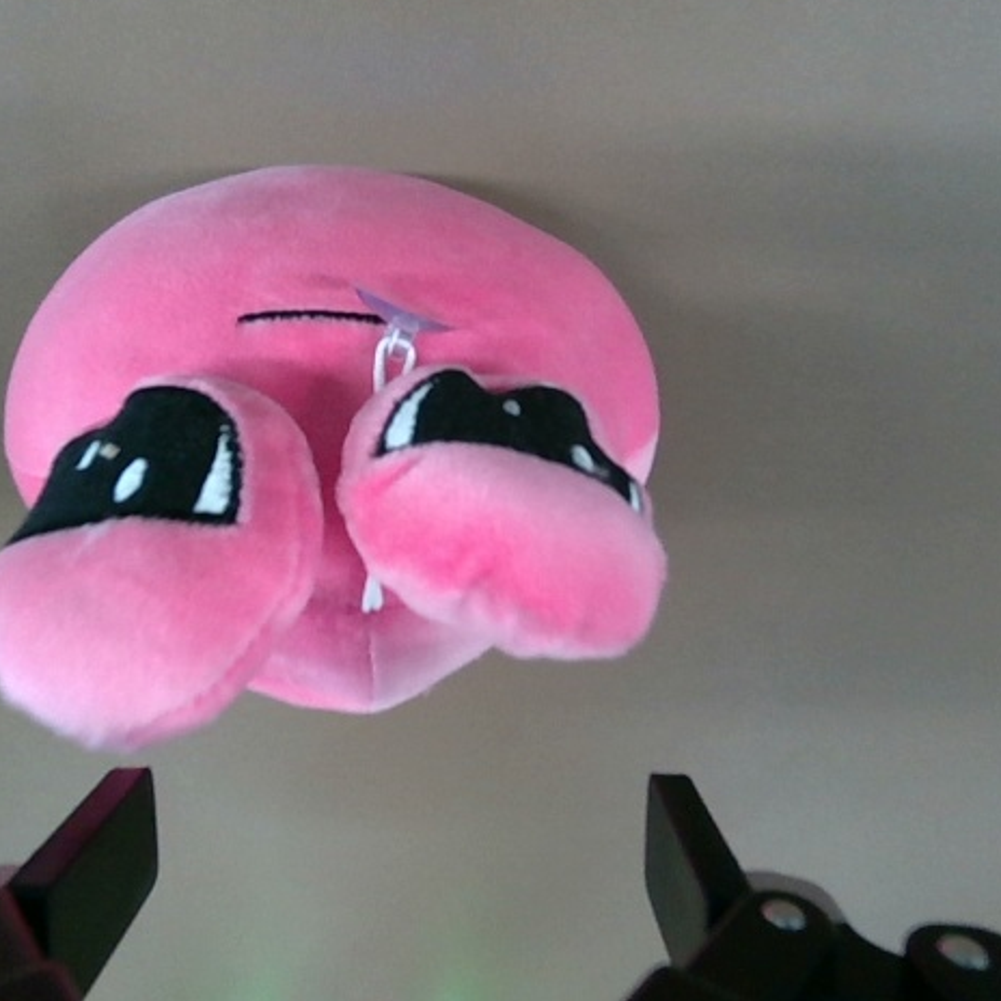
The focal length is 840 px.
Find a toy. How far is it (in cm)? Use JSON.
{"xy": [331, 398], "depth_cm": 16.8}
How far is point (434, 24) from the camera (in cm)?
25.3
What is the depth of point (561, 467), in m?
0.137
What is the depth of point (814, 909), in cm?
10.4
